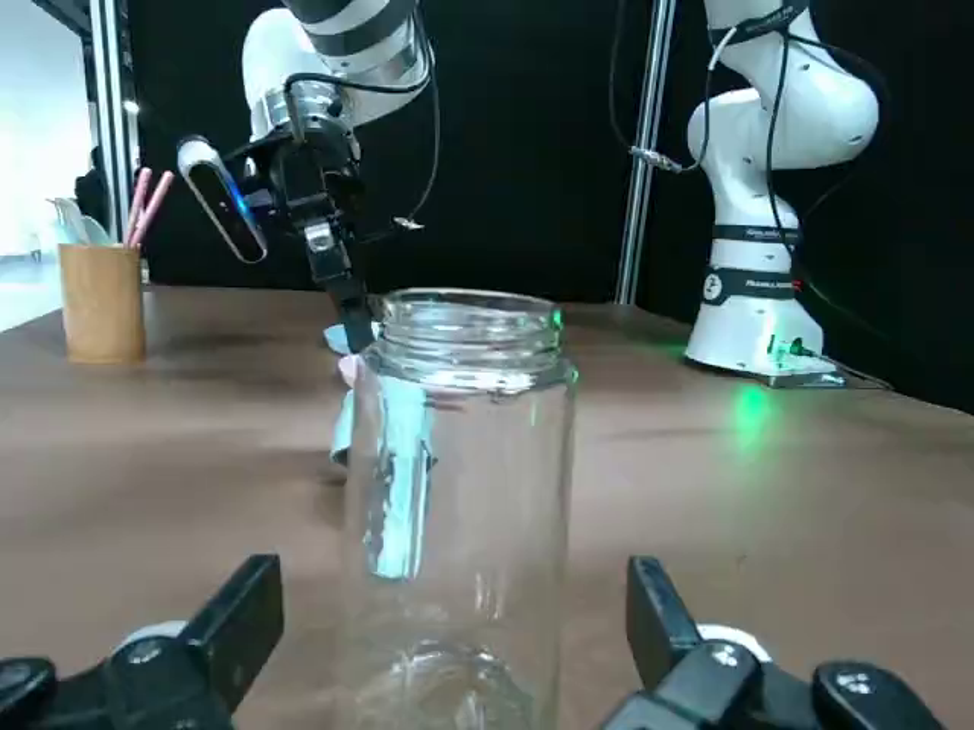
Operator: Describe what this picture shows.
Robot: A clear glass jar sits between two black gripper fingers on a brown table, with white robot arms, a light blue item and a tan utensil holder behind it.
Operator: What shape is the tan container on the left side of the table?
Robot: It is a cylinder with an open top.
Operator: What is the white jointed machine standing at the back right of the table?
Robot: A robot arm
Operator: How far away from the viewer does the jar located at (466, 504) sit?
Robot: Close to 14.7 centimeters.
